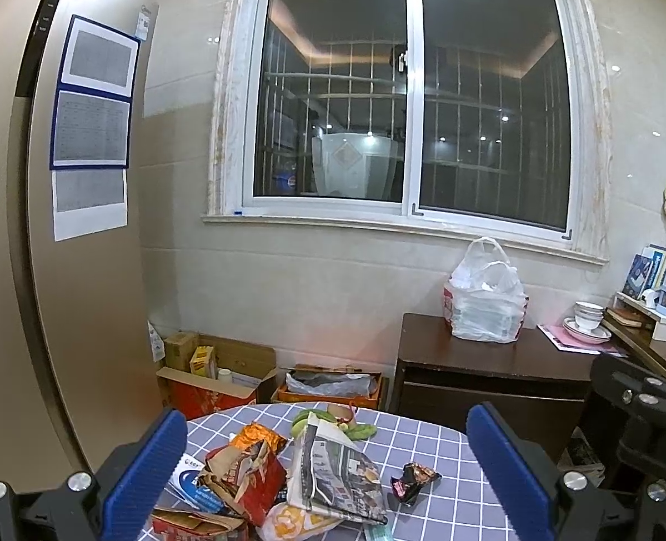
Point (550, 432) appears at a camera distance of 74.9cm.
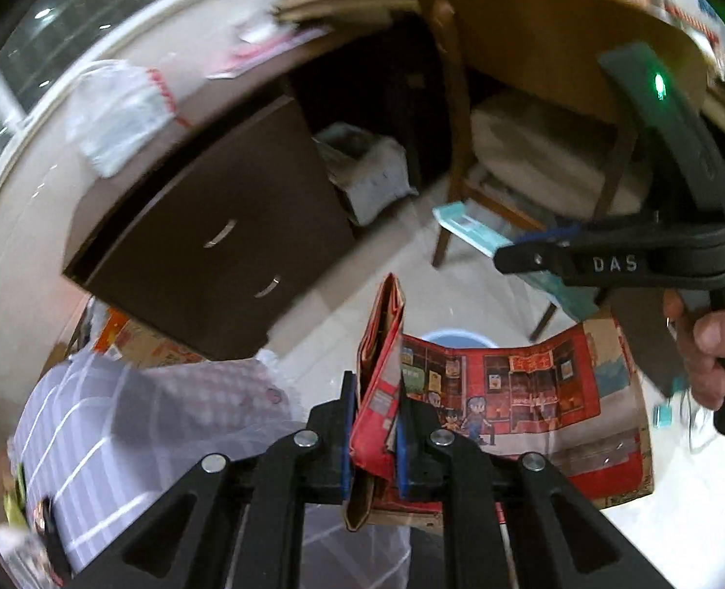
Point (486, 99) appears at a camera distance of 60.0cm.
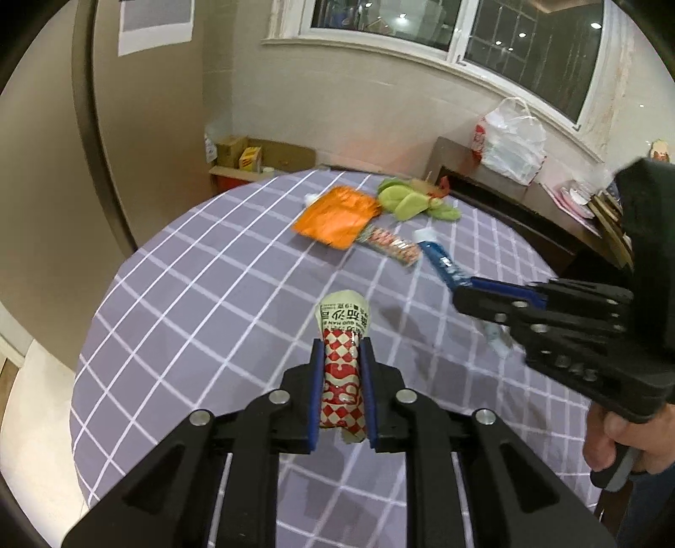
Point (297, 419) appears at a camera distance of 7.0cm.
